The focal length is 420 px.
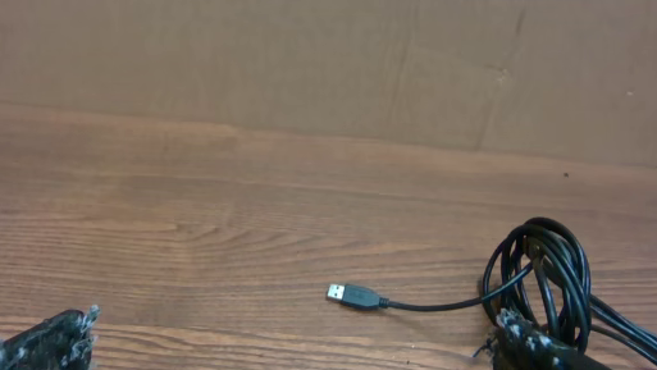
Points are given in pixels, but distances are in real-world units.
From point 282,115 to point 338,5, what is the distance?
0.168m

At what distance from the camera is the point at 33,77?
0.550 metres

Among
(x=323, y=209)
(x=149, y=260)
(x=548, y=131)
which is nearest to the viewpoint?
(x=149, y=260)

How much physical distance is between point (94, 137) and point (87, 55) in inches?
4.73

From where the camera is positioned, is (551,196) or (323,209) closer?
(323,209)

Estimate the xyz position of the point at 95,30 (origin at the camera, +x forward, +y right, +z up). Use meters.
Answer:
(0.528, -0.309, 0.205)

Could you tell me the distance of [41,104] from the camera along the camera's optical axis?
57.0 centimetres

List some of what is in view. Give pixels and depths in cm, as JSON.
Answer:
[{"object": "brown cardboard wall", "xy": [273, 48], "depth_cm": 56.1}]

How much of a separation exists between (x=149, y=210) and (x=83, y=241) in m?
0.068

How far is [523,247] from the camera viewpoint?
1.086 ft

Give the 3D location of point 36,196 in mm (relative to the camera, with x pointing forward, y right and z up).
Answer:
(393, -292, -11)

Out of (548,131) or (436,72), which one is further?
(548,131)

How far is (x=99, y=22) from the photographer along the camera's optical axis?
525 millimetres

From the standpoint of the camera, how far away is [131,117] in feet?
1.920

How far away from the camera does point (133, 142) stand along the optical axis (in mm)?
520

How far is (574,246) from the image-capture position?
0.963 feet

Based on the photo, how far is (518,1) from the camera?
56.1 cm

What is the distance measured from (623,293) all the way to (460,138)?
0.313 meters
